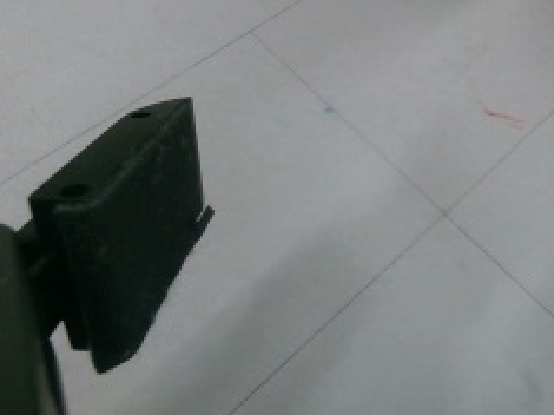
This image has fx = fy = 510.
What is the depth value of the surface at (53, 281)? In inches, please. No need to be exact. It's roughly 3 inches from the lens.
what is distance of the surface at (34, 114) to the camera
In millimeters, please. Maybe 170 millimeters.
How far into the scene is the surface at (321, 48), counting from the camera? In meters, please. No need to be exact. Looks like 0.18 meters.
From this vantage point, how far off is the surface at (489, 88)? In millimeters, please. Its depth is about 165 millimeters.
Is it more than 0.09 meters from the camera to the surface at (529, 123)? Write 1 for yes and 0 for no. 1
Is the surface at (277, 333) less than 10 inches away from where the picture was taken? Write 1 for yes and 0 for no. 1
